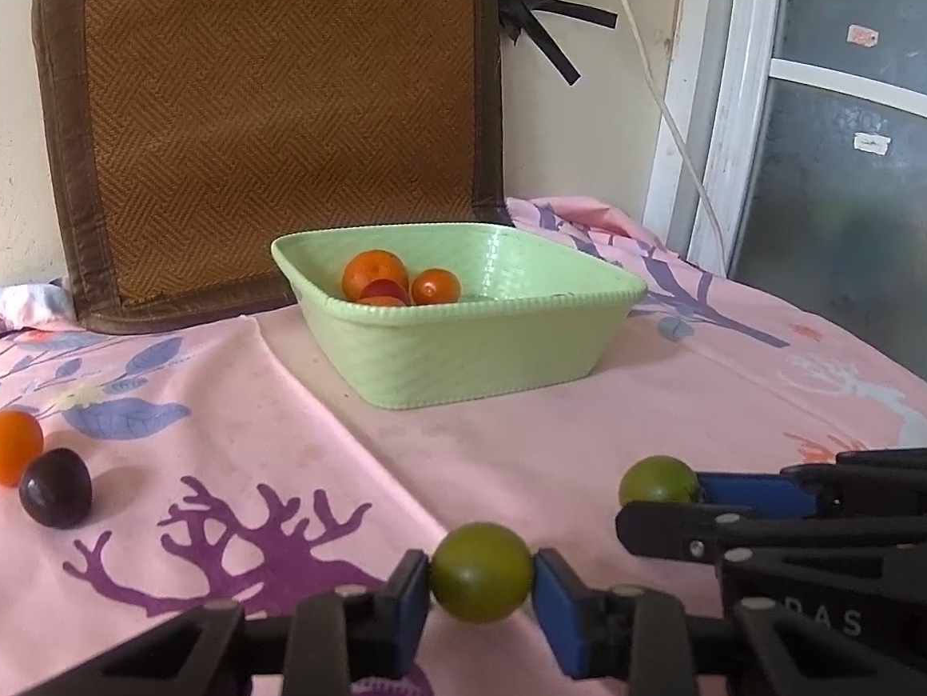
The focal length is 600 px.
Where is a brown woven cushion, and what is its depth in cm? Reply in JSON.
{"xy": [255, 72], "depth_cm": 36.7}
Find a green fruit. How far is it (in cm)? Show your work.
Location: (481, 566)
Edge pixels: (481, 522), (481, 623)
Apparent span = 623 - 522 = 101 px
Actual span ≈ 2.6 cm
Distance from the camera = focal length * actual span / apparent span = 600 * 2.6 / 101 = 15.4 cm
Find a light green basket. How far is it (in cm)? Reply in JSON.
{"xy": [539, 310], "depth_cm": 25.6}
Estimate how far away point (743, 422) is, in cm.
29.6
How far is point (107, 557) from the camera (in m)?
0.168
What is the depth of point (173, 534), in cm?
18.2
